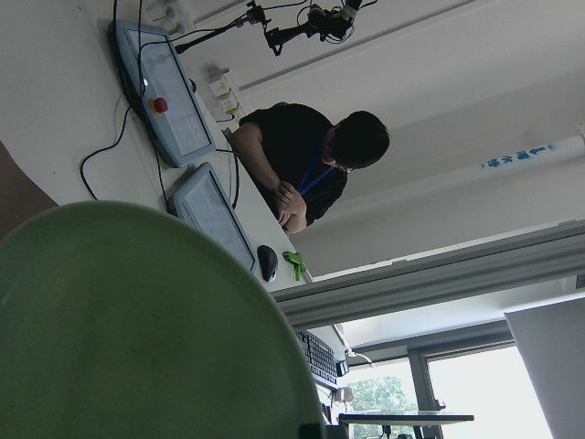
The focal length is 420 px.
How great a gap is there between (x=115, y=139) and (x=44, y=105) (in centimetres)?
14.5

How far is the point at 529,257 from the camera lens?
17.58 inches

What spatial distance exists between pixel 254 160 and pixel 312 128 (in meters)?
0.271

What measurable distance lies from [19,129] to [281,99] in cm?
208.6

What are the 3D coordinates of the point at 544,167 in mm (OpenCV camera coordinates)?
(1434, -304, 2412)

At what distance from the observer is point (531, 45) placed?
2328mm

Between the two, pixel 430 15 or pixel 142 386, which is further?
pixel 430 15

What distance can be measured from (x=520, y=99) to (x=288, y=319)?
2542 mm

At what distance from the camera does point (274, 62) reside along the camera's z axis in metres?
2.362

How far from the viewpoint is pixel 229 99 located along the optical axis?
243.7cm

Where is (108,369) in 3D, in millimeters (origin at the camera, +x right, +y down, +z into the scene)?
(-90, 72, 208)

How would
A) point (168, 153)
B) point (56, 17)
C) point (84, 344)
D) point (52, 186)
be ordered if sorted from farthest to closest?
1. point (168, 153)
2. point (56, 17)
3. point (52, 186)
4. point (84, 344)

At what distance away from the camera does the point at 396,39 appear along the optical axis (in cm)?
229.9

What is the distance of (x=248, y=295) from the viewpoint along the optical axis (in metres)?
0.230

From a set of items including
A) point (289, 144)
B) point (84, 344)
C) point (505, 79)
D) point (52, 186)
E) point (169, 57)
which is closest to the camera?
point (84, 344)

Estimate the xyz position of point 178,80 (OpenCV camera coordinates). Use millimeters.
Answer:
(-261, -323, 972)

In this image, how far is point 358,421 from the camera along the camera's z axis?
1.119 metres

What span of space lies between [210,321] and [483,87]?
2.678 m

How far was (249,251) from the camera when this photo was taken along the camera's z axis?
1096mm

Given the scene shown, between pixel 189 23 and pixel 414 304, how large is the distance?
2096mm

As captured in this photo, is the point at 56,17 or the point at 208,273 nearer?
the point at 208,273

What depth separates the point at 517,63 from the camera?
2.391 meters

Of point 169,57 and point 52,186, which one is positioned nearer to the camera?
point 52,186
